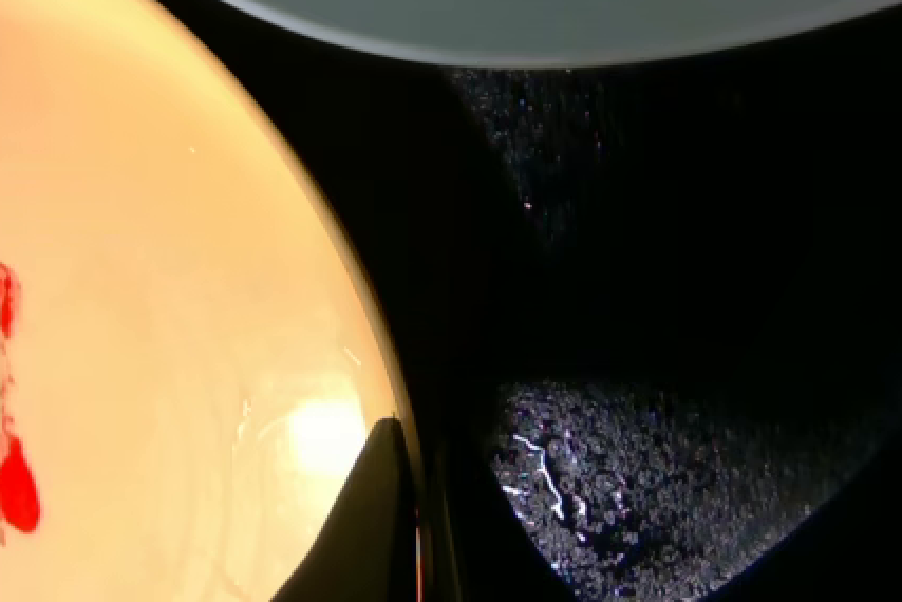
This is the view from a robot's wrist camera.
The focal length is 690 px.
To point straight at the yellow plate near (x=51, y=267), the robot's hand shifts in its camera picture up.
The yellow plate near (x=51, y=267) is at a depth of 10.9 centimetres.
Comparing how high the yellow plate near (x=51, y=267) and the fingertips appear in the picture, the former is higher.
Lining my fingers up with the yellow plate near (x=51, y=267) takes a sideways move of 5.6 centimetres to the left.
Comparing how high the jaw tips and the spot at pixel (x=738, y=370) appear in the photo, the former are lower.
